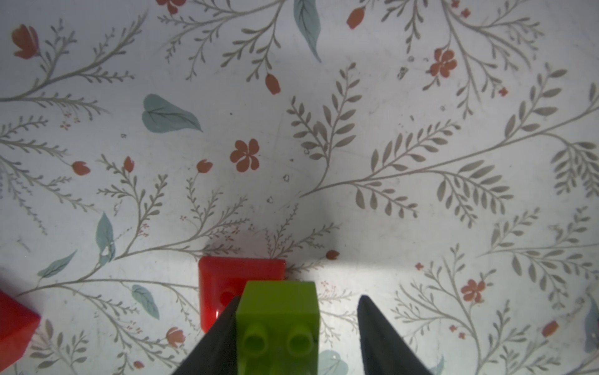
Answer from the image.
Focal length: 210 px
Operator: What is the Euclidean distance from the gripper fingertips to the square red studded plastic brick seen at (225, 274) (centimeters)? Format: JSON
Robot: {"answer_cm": 4.0}
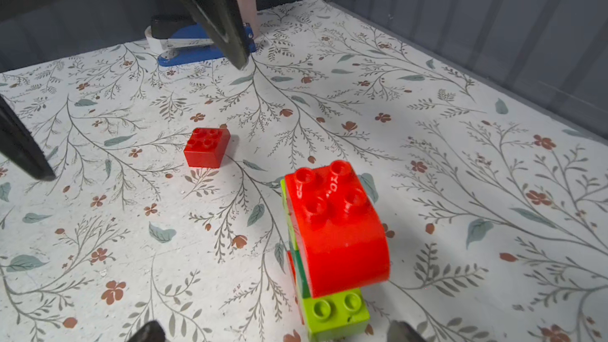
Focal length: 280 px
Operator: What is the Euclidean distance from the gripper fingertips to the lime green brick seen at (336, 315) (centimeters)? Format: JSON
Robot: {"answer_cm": 5.6}
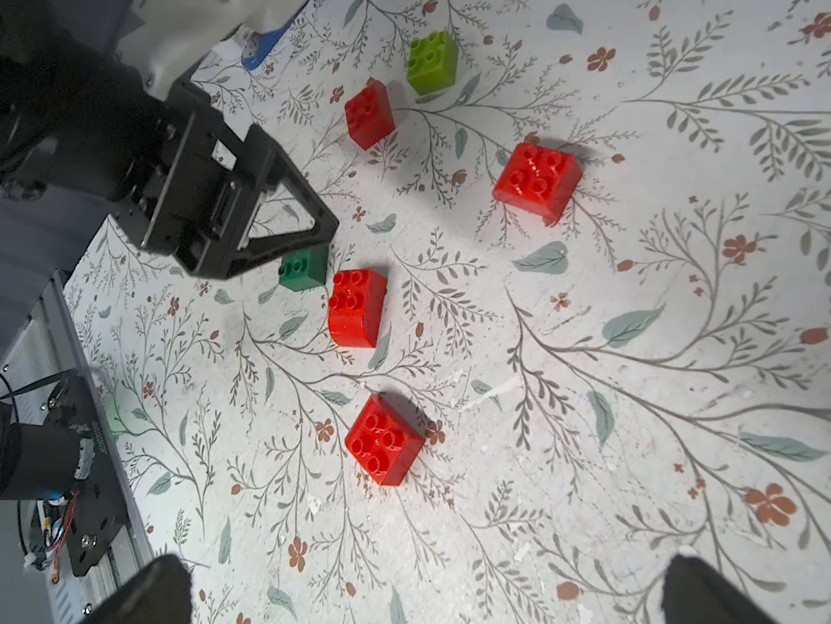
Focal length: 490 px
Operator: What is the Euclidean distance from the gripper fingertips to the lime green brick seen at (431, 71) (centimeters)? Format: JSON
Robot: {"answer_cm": 33.8}
